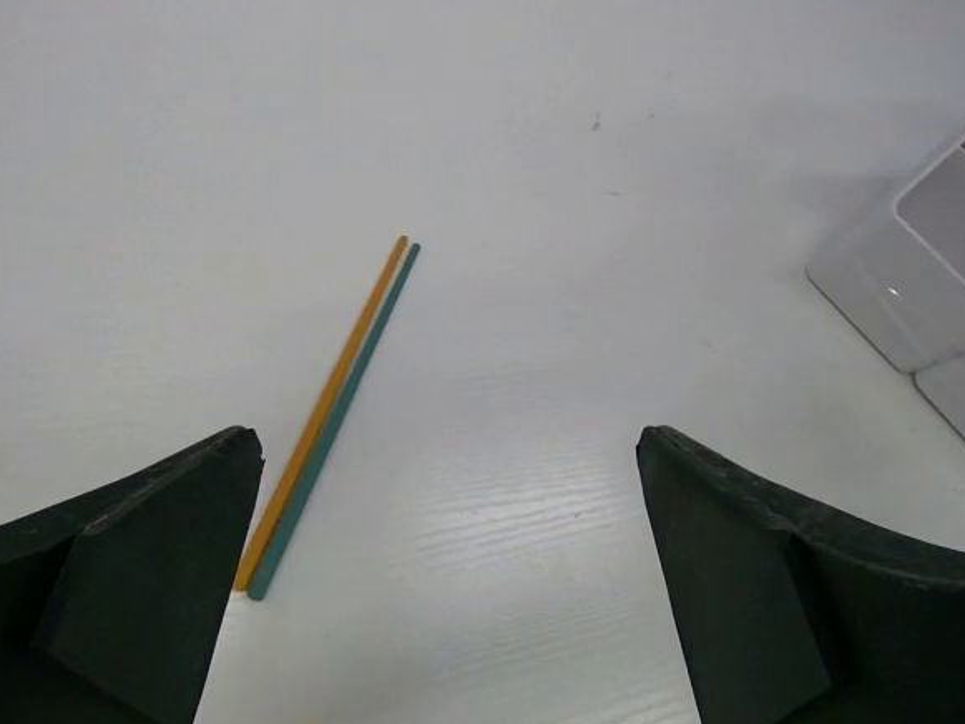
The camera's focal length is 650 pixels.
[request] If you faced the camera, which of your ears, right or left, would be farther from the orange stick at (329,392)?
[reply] Left
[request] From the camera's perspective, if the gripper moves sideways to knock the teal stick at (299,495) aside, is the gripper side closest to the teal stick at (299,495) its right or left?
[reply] Left
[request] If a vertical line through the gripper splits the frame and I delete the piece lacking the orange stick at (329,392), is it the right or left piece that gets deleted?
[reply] Right
